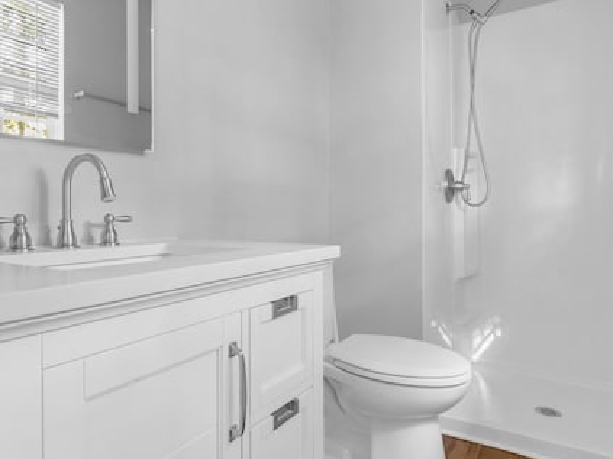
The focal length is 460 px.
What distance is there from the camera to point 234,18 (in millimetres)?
1662

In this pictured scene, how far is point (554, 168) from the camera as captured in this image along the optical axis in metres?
2.67

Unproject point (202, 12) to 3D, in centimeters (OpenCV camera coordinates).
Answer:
(-36, -74, 151)

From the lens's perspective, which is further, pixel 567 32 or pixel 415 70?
pixel 567 32

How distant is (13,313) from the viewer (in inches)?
19.7

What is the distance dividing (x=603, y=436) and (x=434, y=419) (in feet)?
2.75

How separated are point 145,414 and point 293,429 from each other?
0.51m

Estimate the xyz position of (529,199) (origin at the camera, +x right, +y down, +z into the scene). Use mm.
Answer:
(1256, -180, 2734)

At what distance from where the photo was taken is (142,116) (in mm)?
1286

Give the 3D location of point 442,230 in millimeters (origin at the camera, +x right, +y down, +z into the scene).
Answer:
(678, 2, 2397)

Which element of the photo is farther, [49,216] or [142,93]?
[142,93]

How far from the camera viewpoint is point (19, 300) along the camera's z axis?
19.9 inches

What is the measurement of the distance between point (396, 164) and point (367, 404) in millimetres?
1069

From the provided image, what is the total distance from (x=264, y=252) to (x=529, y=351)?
2.30 metres

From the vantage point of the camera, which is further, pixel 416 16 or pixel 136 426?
pixel 416 16

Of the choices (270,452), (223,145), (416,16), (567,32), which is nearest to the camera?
(270,452)

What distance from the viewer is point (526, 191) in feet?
8.99

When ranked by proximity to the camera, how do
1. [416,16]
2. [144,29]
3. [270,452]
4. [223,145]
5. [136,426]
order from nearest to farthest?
[136,426] → [270,452] → [144,29] → [223,145] → [416,16]

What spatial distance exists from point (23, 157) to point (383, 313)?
1.65 m

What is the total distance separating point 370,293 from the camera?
2.23m

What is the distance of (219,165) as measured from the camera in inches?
63.3

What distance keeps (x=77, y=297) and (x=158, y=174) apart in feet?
2.79

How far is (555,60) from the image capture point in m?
2.63
